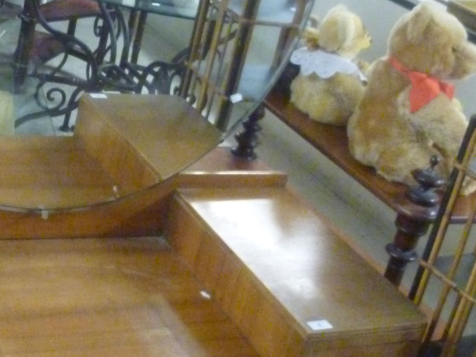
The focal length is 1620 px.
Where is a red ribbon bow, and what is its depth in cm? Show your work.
Pixel: (422, 86)
Endpoints: (389, 62), (451, 99)
Size in the image = √((451 - 389)² + (99 - 62)²) = 72 px
True size ≈ 12.6 cm
Depth = focal length × true size / size in the image = 1620 × 12.6 / 72 = 283.5 cm
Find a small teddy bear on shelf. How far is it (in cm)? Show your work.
Pixel: (330, 68)
Endpoints: (319, 121), (343, 5)
Size in the image = √((343 - 319)² + (121 - 5)²) = 118 px
True size ≈ 22.3 cm
Depth = focal length × true size / size in the image = 1620 × 22.3 / 118 = 306.2 cm
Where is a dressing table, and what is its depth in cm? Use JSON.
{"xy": [46, 288], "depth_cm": 256.2}
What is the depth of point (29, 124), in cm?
267.0
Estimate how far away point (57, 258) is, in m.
2.652
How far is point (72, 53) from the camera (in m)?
2.652
